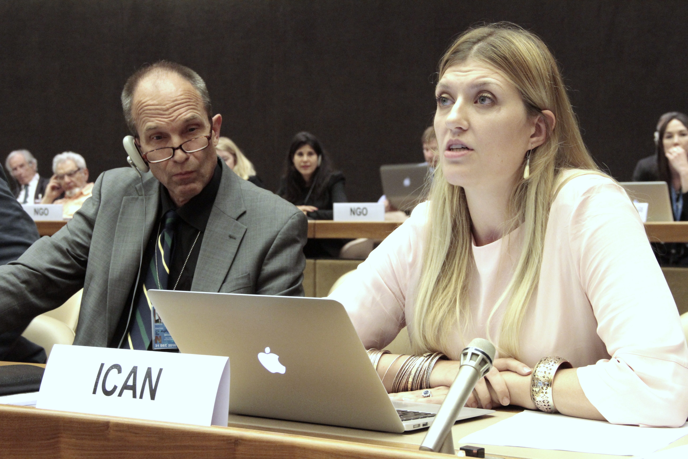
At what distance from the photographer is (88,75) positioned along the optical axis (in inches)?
342

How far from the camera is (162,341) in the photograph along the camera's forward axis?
1.65 m

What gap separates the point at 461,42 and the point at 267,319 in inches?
30.8

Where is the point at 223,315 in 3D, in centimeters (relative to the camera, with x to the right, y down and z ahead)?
(-17, 12, 97)

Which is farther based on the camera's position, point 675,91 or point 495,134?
point 675,91

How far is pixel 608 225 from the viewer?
125cm

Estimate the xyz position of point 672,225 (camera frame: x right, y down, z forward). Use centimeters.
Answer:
(147, -2, 314)

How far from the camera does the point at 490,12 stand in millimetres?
7297

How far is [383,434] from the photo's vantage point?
3.06ft

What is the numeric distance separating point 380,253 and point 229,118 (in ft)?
23.2

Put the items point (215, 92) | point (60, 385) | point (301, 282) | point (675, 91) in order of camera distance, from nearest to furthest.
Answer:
point (60, 385)
point (301, 282)
point (675, 91)
point (215, 92)

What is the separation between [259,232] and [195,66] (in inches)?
282

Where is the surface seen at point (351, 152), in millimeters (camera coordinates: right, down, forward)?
(84, -879, 7969)

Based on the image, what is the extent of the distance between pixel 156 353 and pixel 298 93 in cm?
731

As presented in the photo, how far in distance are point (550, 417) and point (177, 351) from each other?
0.91 m

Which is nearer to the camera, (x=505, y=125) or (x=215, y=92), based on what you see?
(x=505, y=125)

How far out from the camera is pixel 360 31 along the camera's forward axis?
780cm

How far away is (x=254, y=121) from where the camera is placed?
8219 millimetres

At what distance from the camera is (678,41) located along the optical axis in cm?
663

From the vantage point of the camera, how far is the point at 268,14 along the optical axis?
809 cm

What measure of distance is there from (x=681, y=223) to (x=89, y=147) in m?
7.40

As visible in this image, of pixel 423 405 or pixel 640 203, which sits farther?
pixel 640 203

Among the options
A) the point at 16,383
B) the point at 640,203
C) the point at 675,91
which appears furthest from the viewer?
the point at 675,91
